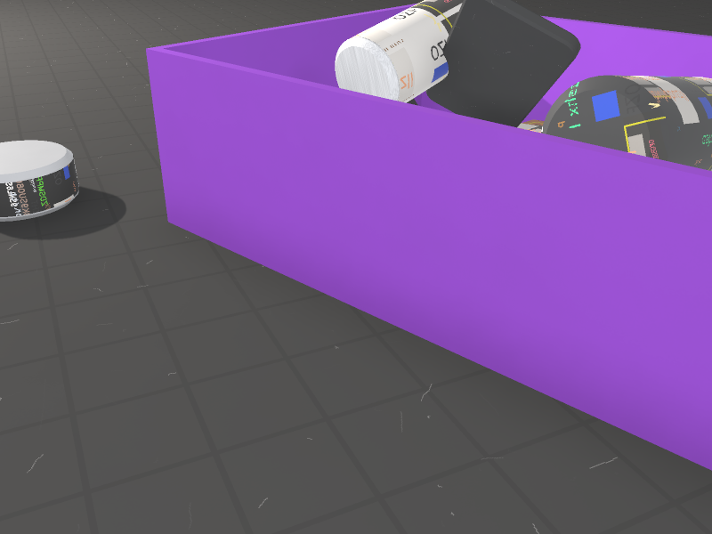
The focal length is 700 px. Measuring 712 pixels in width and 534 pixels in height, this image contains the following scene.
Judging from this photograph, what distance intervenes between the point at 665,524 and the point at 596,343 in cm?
7.6

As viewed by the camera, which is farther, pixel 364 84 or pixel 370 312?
pixel 364 84

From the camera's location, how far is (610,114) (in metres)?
0.310

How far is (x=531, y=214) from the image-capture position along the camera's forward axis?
301mm

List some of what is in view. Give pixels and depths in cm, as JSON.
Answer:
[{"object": "phone", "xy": [501, 61], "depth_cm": 43.2}, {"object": "can", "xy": [399, 52], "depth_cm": 43.3}]

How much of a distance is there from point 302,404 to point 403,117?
141mm

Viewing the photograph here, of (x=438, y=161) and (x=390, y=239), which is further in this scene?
(x=390, y=239)

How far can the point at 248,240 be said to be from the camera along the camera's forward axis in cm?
44.3

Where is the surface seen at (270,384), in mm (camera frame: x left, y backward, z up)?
(41, -335, -56)

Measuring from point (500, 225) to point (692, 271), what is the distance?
0.269 feet

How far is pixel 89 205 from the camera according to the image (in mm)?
525

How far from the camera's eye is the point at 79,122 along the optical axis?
2.339 ft

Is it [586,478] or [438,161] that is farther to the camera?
[438,161]

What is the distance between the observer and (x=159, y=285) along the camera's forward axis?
1.375ft

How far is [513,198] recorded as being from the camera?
0.304 metres

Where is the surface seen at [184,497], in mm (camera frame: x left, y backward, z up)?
(66, -272, -90)

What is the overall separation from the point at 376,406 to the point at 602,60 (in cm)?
36.9

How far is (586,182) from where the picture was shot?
0.279m
